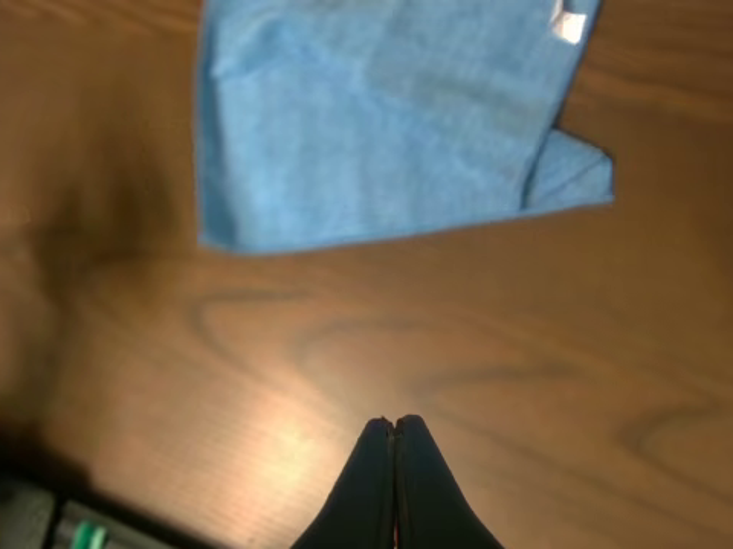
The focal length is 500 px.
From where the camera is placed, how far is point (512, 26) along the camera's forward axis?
1.161 ft

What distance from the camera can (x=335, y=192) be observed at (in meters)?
0.378

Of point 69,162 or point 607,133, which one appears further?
point 69,162

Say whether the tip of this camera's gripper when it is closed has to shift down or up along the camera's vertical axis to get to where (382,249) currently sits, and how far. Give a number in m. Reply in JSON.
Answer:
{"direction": "up", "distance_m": 0.053}

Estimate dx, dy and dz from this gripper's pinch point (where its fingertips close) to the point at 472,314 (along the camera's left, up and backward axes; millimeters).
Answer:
(-70, 6, -247)

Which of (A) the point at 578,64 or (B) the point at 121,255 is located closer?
(A) the point at 578,64

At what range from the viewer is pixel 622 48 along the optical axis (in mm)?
332

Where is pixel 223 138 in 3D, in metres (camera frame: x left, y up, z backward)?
(0.116, 0.112, -0.409)

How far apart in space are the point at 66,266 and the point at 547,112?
415 millimetres

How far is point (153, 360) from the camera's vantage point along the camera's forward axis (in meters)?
0.408

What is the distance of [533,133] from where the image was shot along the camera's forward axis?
336mm

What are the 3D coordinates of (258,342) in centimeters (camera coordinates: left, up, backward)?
(8.2, -5.2, -38.4)

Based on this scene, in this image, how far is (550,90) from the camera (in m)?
0.341

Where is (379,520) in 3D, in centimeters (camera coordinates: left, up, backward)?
(-0.2, -3.0, -6.1)

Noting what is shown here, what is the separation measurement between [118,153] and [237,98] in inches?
4.83

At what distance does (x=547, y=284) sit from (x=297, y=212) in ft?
0.630

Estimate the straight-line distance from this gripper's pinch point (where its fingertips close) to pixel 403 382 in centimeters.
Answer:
26.0

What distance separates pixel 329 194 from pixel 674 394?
0.272 metres

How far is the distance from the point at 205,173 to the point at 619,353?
336 mm

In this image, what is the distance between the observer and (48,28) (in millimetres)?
476

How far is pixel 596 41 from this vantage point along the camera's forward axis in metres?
0.337

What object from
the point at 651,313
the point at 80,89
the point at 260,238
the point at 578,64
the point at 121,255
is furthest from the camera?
the point at 80,89

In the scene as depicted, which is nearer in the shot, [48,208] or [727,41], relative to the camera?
[727,41]

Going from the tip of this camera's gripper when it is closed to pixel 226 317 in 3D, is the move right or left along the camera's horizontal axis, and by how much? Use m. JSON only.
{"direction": "left", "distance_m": 0.113}

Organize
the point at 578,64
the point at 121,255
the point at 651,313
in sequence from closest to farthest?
the point at 651,313 → the point at 578,64 → the point at 121,255

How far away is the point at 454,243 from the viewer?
0.351 m

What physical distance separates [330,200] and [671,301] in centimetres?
24.5
